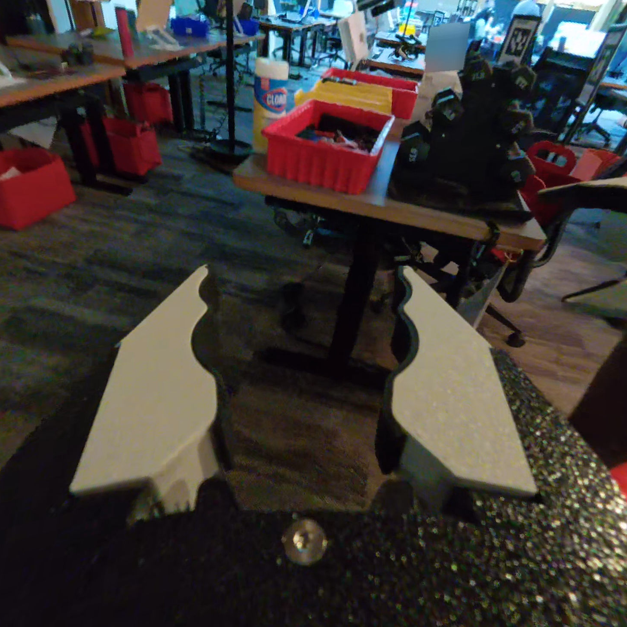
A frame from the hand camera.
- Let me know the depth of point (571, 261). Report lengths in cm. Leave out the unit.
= 232.5
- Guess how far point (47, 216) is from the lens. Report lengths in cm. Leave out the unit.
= 194.2
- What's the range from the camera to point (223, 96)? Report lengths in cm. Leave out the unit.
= 434.5
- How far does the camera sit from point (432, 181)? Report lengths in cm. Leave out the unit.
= 87.4
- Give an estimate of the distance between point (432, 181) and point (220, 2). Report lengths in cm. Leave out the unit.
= 382.4
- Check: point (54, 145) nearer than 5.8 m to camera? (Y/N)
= Y
